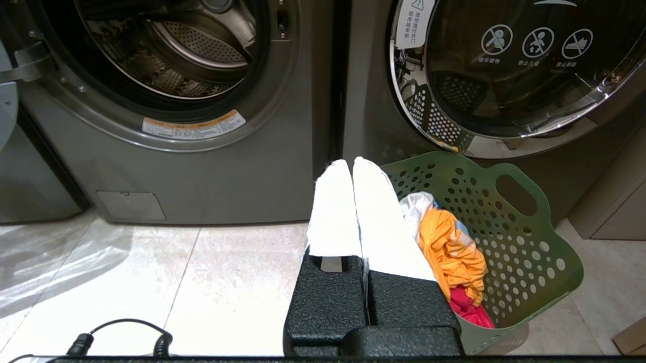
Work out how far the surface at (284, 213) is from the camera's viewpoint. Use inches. 35.9 inches
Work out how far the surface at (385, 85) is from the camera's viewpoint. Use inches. 25.4 inches
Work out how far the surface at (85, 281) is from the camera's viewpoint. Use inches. 31.7 inches
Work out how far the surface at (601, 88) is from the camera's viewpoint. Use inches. 25.6 inches
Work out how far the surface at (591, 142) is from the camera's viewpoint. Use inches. 29.4 inches
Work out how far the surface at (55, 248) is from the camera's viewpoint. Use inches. 34.1 inches
